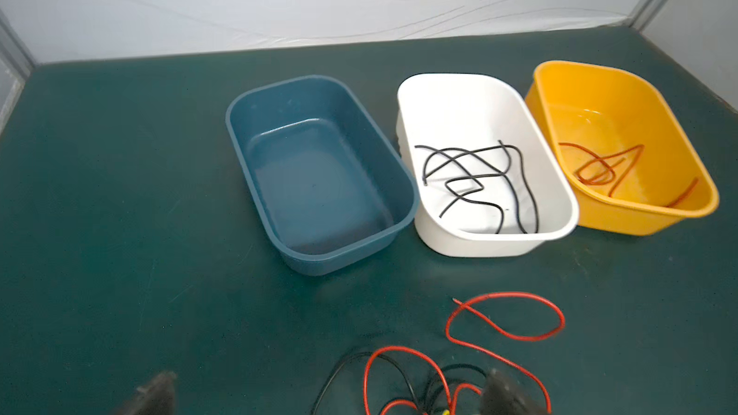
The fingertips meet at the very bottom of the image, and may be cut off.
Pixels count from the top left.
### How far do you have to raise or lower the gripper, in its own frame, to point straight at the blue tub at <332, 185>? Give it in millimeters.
Down: 63 millimeters.

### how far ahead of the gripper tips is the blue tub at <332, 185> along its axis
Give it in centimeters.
31.7 centimeters.

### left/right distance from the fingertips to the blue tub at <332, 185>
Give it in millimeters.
Right: 15 millimeters.

